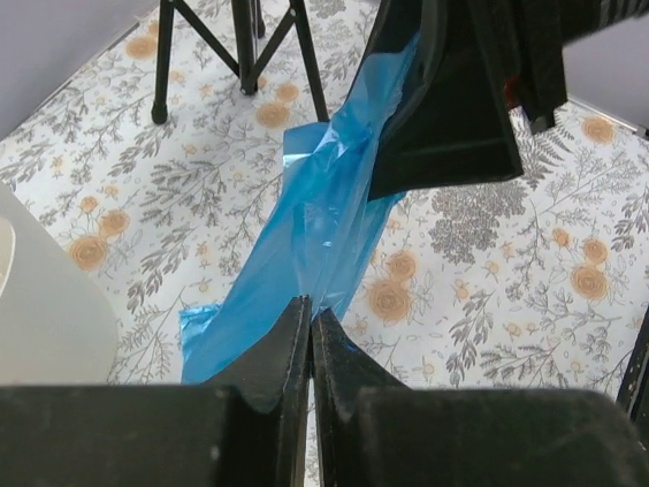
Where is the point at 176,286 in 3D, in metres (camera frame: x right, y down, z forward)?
(-0.149, 0.043, 0.450)

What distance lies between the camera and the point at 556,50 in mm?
160

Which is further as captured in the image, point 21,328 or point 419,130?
point 21,328

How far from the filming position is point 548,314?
0.466m

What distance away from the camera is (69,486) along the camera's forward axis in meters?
0.029

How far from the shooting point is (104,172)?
0.500 metres

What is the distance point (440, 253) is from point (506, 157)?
1.006 feet

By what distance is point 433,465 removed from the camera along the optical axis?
3.0 cm

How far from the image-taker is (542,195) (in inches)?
20.84

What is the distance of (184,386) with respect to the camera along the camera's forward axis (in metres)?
0.034

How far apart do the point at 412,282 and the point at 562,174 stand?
241 millimetres

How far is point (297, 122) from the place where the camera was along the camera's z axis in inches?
21.57

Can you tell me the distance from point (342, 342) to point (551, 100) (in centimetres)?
13.8

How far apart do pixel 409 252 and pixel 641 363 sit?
256 millimetres

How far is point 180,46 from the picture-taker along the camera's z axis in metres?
0.587

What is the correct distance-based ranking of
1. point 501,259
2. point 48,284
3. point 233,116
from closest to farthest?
point 48,284, point 501,259, point 233,116

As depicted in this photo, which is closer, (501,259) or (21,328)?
(21,328)

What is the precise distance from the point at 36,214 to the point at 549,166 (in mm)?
587

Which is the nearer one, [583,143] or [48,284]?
[48,284]

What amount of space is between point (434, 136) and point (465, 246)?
32.8 centimetres

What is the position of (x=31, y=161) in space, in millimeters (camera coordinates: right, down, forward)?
(-330, -92, 499)

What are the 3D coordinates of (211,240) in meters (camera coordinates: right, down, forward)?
(-0.120, -0.004, 0.474)

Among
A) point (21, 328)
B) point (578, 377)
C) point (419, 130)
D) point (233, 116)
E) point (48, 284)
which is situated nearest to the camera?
point (419, 130)
